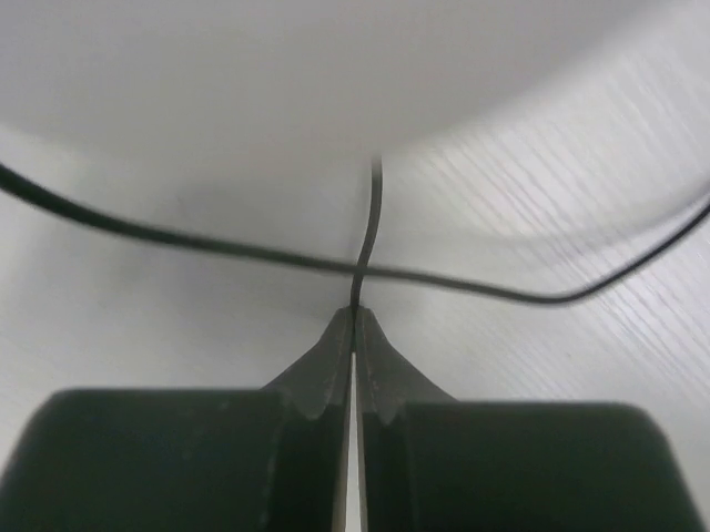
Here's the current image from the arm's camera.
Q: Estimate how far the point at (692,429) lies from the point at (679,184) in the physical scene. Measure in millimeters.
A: 106 millimetres.
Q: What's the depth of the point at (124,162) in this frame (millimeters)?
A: 136 millimetres.
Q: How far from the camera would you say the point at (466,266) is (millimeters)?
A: 150 millimetres.
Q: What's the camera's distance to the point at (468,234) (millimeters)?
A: 146 millimetres.
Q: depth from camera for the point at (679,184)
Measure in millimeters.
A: 140 millimetres.
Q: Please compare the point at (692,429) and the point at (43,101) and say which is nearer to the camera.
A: The point at (43,101).
